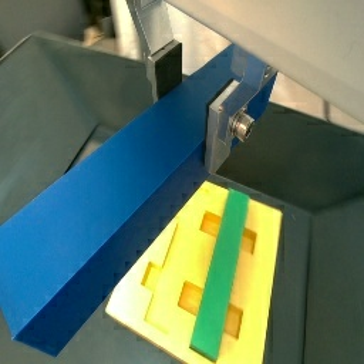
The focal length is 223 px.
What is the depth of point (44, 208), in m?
0.11
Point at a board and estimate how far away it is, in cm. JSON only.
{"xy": [271, 284], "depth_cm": 34.4}
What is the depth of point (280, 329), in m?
0.36
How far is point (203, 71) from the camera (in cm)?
17.1
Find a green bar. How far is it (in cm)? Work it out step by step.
Location: (221, 271)
Edge pixels: (208, 272), (234, 277)
Apparent size = sqrt((234 - 208)^2 + (277 - 272)^2) = 26 px
Real size: about 3.9 cm
Depth = focal length * real size / apparent size = 223 * 3.9 / 26 = 33.4 cm
